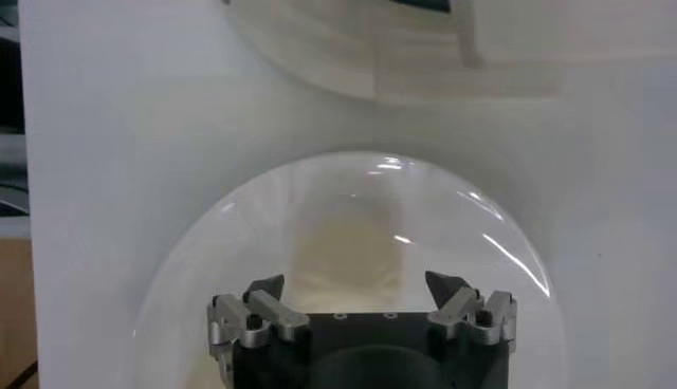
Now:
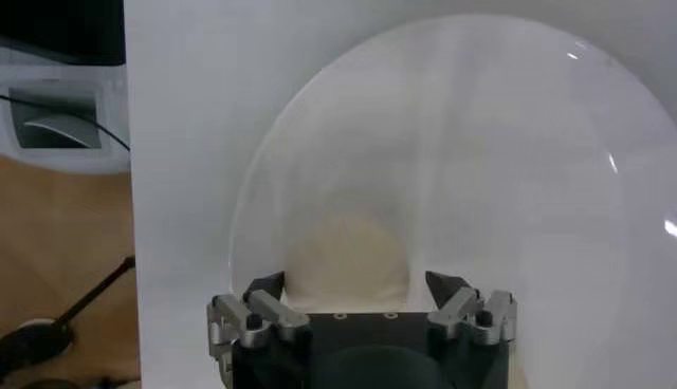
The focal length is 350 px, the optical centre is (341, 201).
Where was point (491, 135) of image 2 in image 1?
[373, 247]
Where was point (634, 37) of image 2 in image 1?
[493, 152]
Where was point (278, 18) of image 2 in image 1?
[175, 151]
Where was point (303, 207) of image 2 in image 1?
[202, 325]
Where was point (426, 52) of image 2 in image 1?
[306, 183]
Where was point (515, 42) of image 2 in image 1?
[384, 170]
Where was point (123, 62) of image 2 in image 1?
hidden
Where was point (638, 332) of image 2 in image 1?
out of view
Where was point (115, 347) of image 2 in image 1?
out of view
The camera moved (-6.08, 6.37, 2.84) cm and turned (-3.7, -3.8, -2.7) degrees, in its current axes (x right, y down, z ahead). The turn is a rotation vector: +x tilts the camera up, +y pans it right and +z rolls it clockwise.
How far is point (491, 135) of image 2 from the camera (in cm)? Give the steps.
Same point in image 1: (373, 247)
Lens distortion: small
Without the rotation = (373, 247) rotated by (3.7, 3.8, 2.7) degrees = (395, 226)
Disparity in x = 395 - 491 = -96 px
Pixels from centre = 395 - 341 = 54 px
Depth = (focal length · move right - pixels from centre · move ahead) / disparity = (350 · (-6.08) - 54 · 2.84) / (-96) = (-2128 - 153.36) / (-96) = -2281.36 / (-96) = 23.8 cm
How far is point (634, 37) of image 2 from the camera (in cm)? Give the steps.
Same point in image 1: (493, 152)
Lens distortion: small
Without the rotation = (493, 152) rotated by (3.7, 3.8, 2.7) degrees = (526, 135)
Disparity in x = 526 - 634 = -108 px
Pixels from centre = 526 - 341 = 185 px
Depth = (focal length · move right - pixels from centre · move ahead) / disparity = (350 · (-6.08) - 185 · 2.84) / (-108) = (-2128 - 525.4) / (-108) = -2653.4 / (-108) = 24.6 cm
